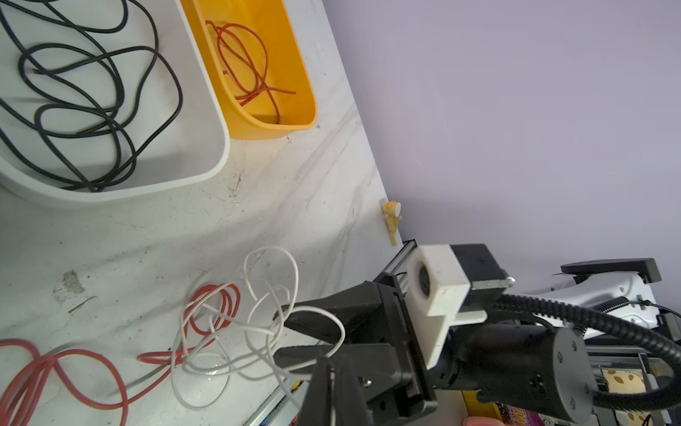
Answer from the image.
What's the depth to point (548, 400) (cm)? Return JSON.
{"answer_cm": 18.2}
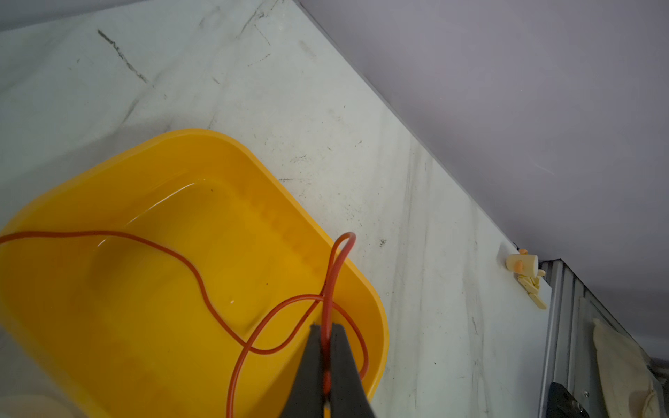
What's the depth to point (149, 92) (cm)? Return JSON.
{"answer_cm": 25.0}
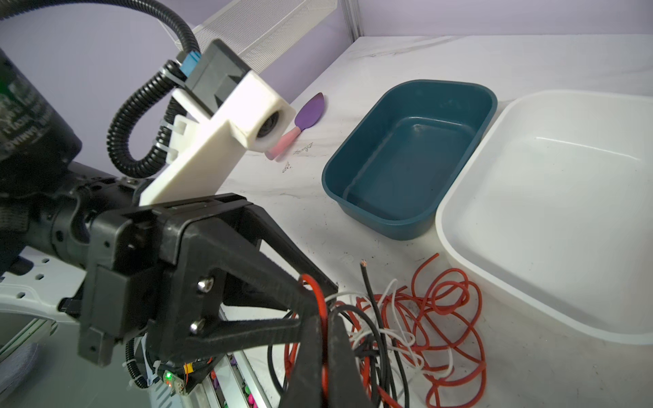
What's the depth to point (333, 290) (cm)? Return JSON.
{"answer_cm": 14.0}
